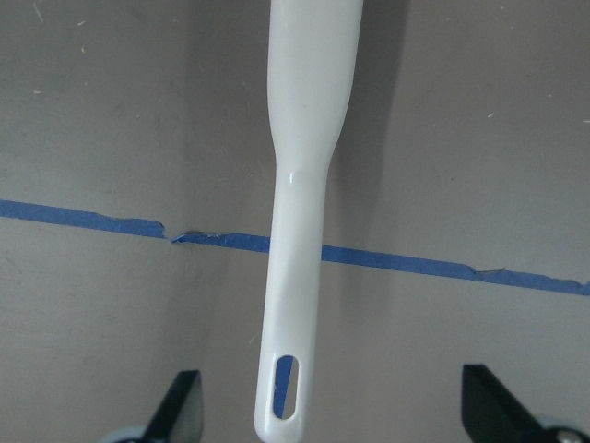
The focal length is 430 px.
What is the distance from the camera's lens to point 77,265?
0.252m

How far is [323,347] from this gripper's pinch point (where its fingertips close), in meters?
0.117

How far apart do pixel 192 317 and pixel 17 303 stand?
104 mm

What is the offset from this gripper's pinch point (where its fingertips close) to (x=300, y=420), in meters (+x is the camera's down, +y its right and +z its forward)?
(0.034, -0.010, 0.039)

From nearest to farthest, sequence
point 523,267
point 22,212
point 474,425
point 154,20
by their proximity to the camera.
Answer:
point 474,425
point 154,20
point 22,212
point 523,267

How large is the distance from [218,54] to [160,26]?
0.032 m

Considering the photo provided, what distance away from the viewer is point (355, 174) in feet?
0.812

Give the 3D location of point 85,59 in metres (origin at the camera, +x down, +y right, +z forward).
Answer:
(-0.086, -0.111, 0.224)

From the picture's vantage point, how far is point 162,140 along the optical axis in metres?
0.237

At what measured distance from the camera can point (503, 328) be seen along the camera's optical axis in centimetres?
28.0

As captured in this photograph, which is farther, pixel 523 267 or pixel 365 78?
pixel 523 267

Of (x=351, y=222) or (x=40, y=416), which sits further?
(x=40, y=416)

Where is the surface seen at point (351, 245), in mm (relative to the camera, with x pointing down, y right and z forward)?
(13, 33, 258)

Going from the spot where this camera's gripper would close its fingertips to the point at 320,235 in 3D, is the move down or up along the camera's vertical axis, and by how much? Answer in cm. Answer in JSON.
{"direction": "up", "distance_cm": 5.2}

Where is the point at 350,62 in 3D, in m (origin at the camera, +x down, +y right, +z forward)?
(-0.072, 0.024, 0.191)

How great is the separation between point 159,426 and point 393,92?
199 mm

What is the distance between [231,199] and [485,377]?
0.530 ft

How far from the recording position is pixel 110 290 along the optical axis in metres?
0.257

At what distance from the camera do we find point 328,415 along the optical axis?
28.8 cm

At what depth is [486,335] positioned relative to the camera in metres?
0.280

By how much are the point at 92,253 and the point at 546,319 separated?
28.8 cm

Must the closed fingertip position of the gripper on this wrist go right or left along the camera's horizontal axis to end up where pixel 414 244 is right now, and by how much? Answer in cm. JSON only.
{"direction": "right", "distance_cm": 6.0}

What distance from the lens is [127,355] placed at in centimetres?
26.9

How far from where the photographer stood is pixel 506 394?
0.400 ft

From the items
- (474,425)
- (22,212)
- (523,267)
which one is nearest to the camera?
(474,425)

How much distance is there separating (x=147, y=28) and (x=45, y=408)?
24.2 cm
